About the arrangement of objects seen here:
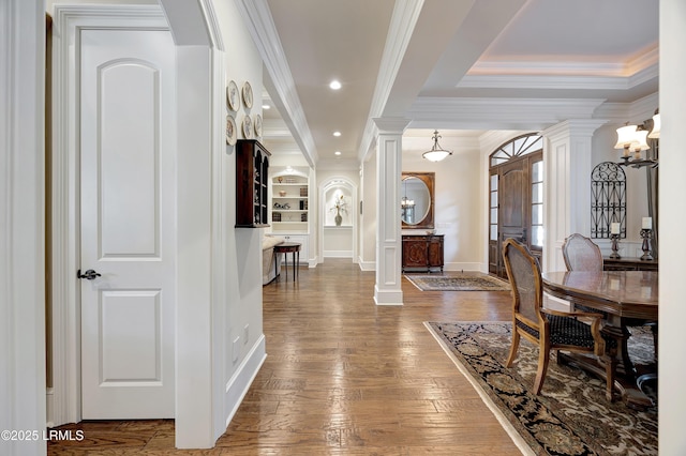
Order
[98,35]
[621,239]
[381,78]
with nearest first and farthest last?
[98,35]
[381,78]
[621,239]

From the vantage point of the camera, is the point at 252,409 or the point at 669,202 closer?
the point at 669,202

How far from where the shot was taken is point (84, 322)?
180 cm

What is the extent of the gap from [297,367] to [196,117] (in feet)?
6.39

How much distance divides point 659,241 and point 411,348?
2.41 m

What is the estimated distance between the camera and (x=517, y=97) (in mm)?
4207

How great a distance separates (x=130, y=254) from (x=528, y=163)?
6.25m

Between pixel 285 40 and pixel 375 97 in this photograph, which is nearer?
pixel 285 40

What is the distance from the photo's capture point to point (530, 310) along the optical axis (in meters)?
2.26

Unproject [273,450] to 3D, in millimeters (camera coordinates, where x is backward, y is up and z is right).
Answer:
(-1624, -1150, -357)

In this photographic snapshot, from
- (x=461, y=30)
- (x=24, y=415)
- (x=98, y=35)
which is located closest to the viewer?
(x=24, y=415)

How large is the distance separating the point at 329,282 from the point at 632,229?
4648 millimetres

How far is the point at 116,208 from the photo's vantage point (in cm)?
181

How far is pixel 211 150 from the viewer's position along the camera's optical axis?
5.28 ft

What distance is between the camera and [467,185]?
24.8ft

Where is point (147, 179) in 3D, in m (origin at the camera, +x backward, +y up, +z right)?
(-1.82, 0.28, -1.14)

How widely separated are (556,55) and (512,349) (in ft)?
10.7

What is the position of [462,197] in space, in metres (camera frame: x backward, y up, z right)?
(-7.60, 0.74, 2.89)

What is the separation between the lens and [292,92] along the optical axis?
13.4ft

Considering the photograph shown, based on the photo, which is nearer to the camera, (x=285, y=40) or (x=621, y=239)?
(x=285, y=40)

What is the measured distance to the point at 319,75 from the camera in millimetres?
3730

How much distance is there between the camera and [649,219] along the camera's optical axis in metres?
3.68

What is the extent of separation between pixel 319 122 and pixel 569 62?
3.55m
